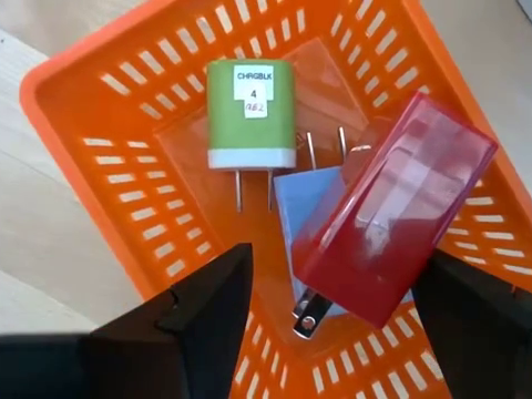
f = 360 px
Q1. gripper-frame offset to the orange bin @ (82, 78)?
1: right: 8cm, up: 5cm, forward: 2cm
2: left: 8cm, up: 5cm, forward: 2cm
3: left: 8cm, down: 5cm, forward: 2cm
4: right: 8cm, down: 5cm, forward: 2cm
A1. 2

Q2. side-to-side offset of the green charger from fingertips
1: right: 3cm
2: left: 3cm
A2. 2

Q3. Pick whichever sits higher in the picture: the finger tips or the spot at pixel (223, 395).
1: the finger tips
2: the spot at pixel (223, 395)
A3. 1

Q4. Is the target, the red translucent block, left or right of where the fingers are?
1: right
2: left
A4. 1

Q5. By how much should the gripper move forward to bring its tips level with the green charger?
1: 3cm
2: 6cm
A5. 1

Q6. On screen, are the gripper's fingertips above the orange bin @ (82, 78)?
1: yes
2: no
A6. 2

